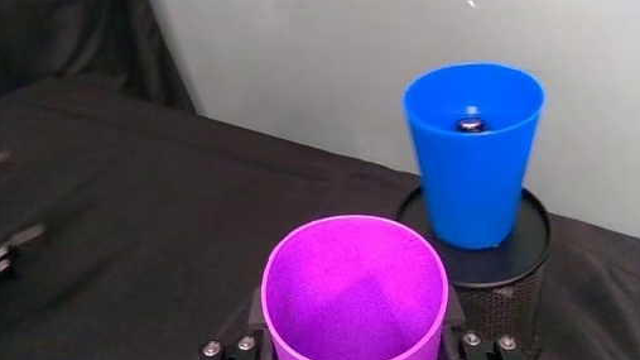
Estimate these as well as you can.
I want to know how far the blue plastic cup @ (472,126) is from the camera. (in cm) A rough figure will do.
About 28 cm
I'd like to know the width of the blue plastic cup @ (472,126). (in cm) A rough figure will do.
About 5 cm
